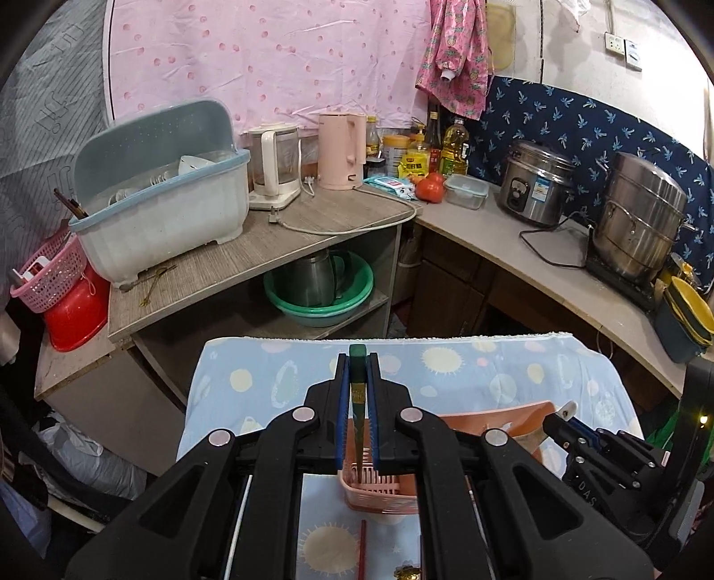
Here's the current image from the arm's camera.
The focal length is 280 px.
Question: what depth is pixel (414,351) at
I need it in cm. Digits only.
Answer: 41.5

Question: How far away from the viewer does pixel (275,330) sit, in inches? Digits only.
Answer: 32.6

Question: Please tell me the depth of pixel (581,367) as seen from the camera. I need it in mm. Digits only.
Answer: 346

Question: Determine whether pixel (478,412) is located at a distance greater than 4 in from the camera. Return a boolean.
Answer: true

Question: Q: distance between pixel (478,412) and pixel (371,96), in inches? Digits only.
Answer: 42.3

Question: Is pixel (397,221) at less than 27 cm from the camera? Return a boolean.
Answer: false

